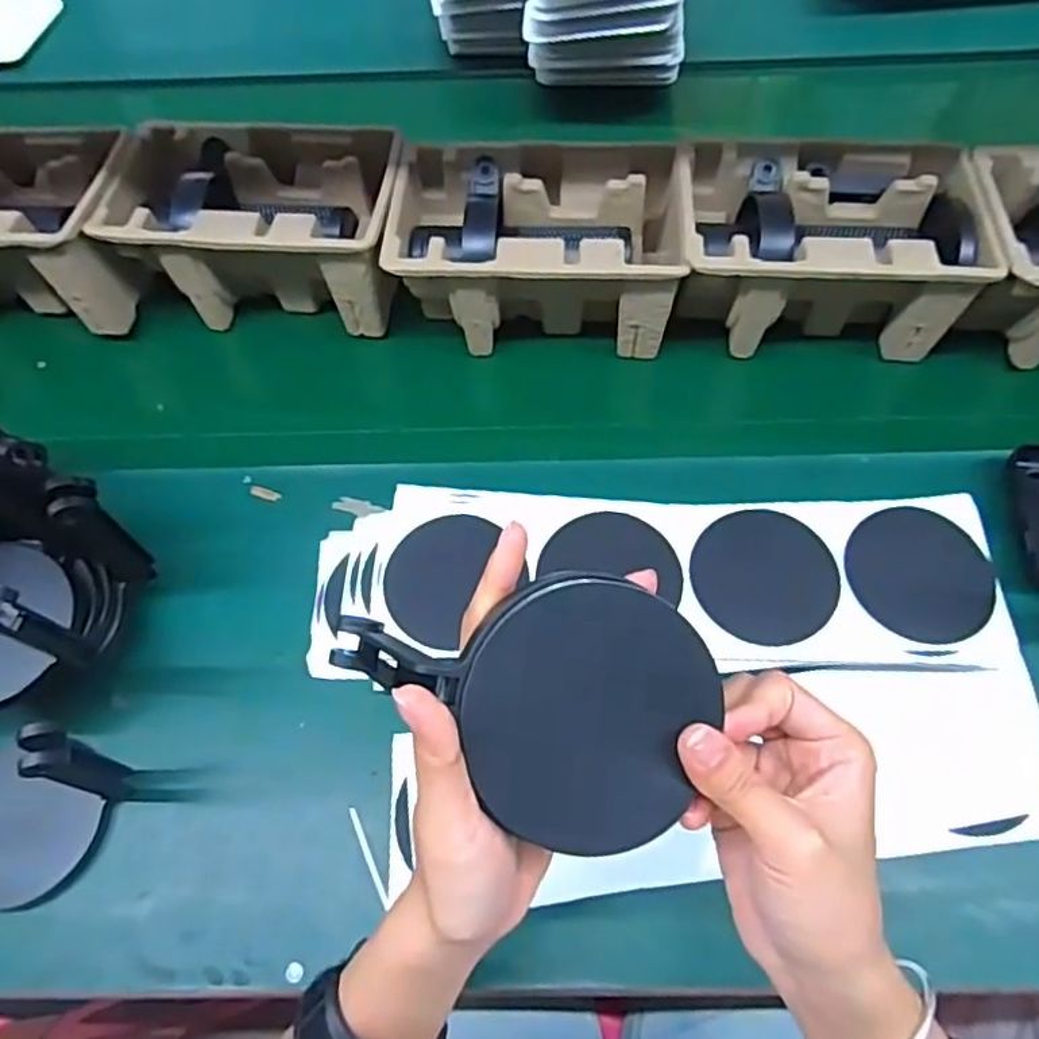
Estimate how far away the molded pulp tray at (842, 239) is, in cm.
60.4
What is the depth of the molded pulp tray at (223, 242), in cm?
63.7
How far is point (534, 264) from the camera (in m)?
0.572
